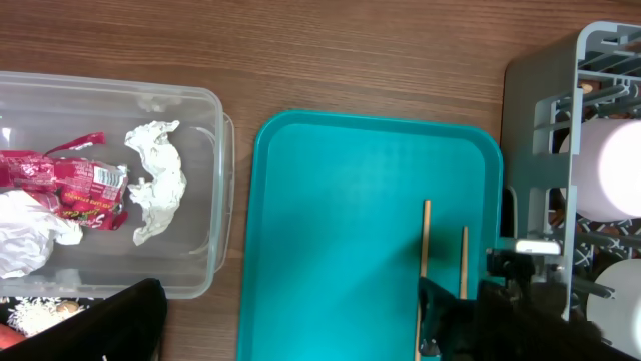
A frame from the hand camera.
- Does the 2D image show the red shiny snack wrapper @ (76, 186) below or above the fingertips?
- above
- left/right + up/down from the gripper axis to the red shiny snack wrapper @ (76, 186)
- left: 26.5 cm; down: 8.5 cm
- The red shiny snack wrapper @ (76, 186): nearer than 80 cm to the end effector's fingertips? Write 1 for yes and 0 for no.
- 1
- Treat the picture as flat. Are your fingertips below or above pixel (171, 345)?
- above
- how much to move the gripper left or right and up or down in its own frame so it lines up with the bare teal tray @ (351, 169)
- right: 3.5 cm; down: 9.0 cm
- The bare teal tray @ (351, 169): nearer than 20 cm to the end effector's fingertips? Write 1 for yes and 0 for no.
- 0
